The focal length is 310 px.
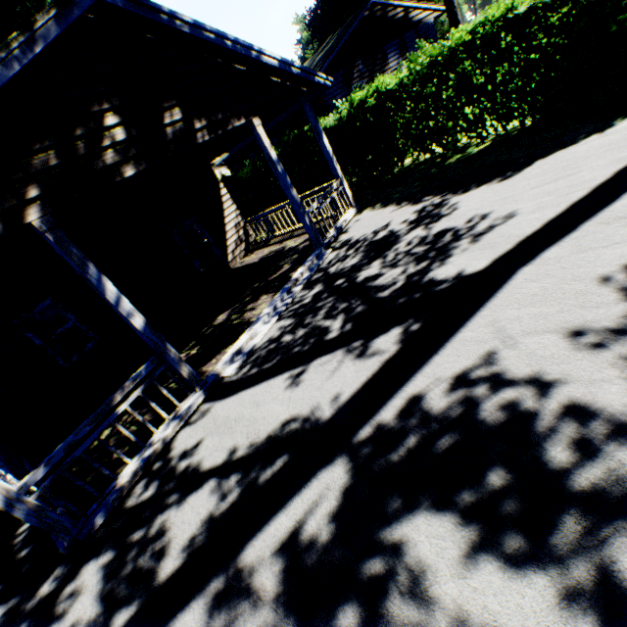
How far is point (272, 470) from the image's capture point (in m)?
3.68

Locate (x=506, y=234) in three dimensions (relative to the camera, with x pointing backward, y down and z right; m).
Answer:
(-5.16, -1.30, 3.18)

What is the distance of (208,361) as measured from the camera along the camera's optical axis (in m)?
6.62

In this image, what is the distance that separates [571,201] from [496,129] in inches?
201

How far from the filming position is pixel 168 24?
17.1 feet

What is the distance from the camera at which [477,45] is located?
290 inches

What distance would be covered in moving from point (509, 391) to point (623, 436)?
83 cm

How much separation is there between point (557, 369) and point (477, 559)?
72.7 inches

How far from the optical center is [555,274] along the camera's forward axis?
3941 mm

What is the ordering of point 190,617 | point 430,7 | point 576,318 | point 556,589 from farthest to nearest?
1. point 430,7
2. point 576,318
3. point 190,617
4. point 556,589

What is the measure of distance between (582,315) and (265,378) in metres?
4.27

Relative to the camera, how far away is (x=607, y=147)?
19.0 feet

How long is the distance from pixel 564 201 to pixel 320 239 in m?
5.33

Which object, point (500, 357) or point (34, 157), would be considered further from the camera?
point (34, 157)

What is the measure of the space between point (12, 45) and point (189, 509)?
229 inches

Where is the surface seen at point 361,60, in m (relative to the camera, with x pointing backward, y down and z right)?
(-18.30, -14.78, 2.77)

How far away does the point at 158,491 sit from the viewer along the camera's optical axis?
437cm

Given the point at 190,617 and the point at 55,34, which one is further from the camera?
the point at 55,34

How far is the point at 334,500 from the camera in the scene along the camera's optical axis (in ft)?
9.97

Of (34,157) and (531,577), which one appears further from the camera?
(34,157)

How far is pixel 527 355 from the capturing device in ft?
10.7

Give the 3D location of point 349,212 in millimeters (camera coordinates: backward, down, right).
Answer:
(-10094, -3265, 1151)

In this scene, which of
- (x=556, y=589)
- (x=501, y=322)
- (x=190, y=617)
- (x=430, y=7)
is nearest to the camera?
(x=556, y=589)
